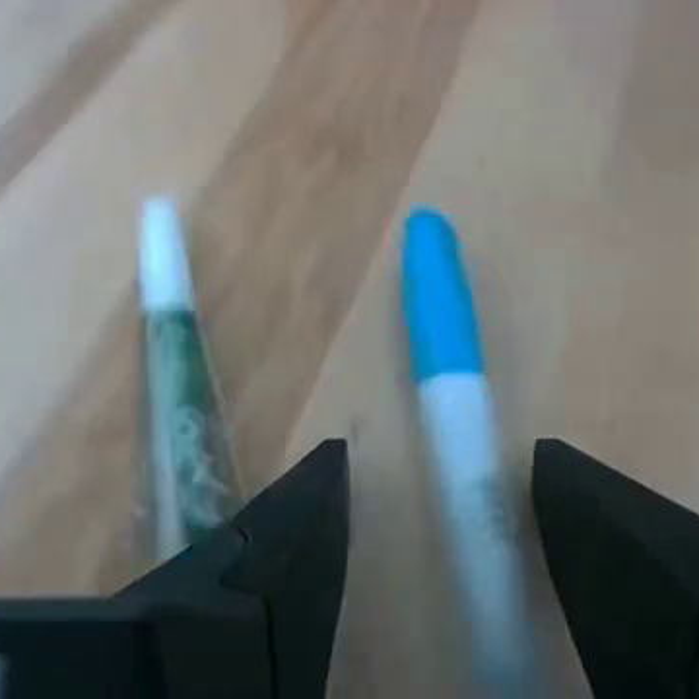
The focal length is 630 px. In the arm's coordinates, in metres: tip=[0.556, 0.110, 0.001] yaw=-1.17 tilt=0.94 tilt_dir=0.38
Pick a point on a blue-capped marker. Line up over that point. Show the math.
Blue-capped marker: pixel (441, 397)
Spot straight below the gripper: (442, 461)
Gap right in the picture ≈ 0.000 m
Gap up in the picture ≈ 0.010 m
Picture right, in the arm's axes = (cos(yaw), sin(yaw)) = (cos(-1.17), sin(-1.17)) = (0.390, -0.921)
Picture up, in the arm's axes = (-sin(yaw), cos(yaw)) = (0.921, 0.390)
Move = gap right × picture right + gap up × picture up = 0.000 × (0.390, -0.921) + 0.010 × (0.921, 0.390) = (0.009, 0.004) m
New position = tip + move = (0.556, 0.110) + (0.009, 0.004) = (0.565, 0.114) m
Distance to move = √(0.009² + 0.004²) = 0.010 m
Lined up before the move (within 0.02 m)? 0.010 < 0.02, so yes
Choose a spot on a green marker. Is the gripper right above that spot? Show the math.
Green marker: pixel (171, 369)
Spot straight below the gripper: (442, 461)
Gap right in the picture ≈ -0.048 m
Gap up in the picture ≈ 0.016 m
Picture right, in the arm's axes = (cos(yaw), sin(yaw)) = (cos(-1.17), sin(-1.17)) = (0.390, -0.921)
Picture up, in the arm's axes = (-sin(yaw), cos(yaw)) = (0.921, 0.390)
Move = gap right × picture right + gap up × picture up = -0.048 × (0.390, -0.921) + 0.016 × (0.921, 0.390) = (-0.004, 0.050) m
New position = tip + move = (0.556, 0.110) + (-0.004, 0.050) = (0.552, 0.160) m
Distance to move = √((-0.004)² + 0.050²) = 0.050 m
Lined up (within 0.02 m)? 0.050 ≥ 0.02, so no
